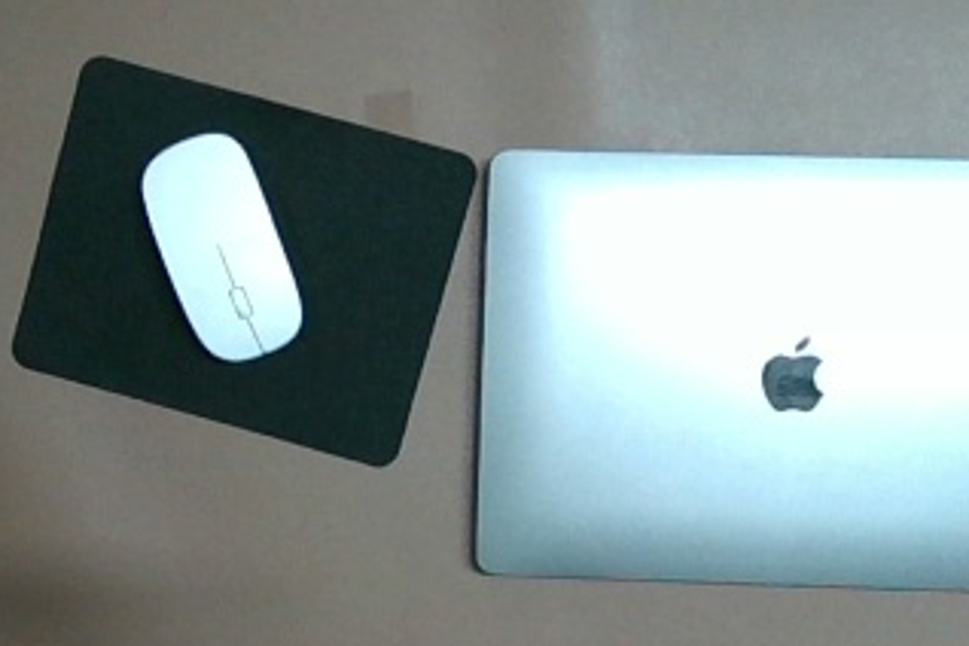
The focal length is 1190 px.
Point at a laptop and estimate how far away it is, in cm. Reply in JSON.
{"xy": [766, 367], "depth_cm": 58.3}
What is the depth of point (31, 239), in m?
0.61
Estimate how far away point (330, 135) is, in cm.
59.2
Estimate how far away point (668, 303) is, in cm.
58.3
